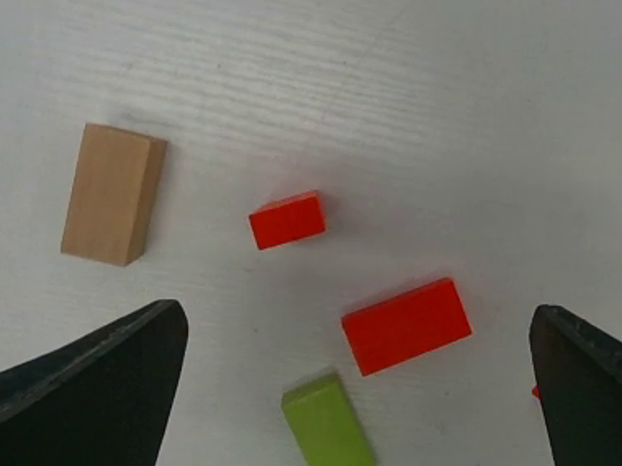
Want the red block at pixel [423, 319] farther from the image centre? Push it from which side, left or right?

left

To make the red block at pixel [423, 319] bump the lime green block at pixel [320, 414] by a sideways shove, should the shove go rightward or leftward, as the camera sees it?

leftward

Which has less clearance from the photo's top edge, the red block at pixel [423, 319] or the plain tan wooden block at pixel [120, 161]?

the plain tan wooden block

If someone who confuses left with right were asked to point at the object on the left here, which would they point at, the lime green block at pixel [320, 414] or the plain tan wooden block at pixel [120, 161]?

the lime green block

Which direction, right or left, would you tug the plain tan wooden block at pixel [120, 161] to get it farther from the middle of the image?

left

